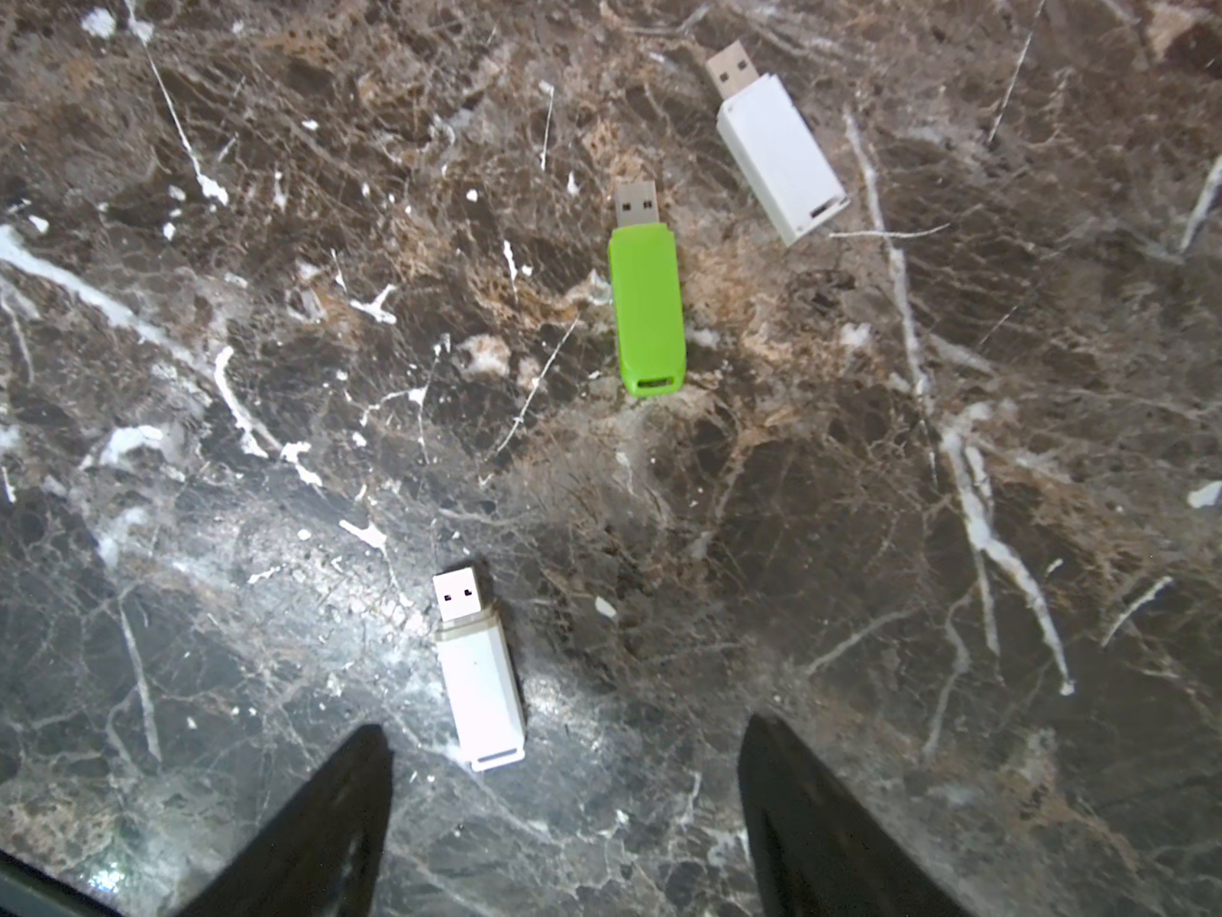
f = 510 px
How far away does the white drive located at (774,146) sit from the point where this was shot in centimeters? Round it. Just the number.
14
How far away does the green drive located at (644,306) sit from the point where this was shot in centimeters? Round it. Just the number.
14
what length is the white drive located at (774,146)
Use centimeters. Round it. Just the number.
5
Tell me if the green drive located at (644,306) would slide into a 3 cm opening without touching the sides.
Yes
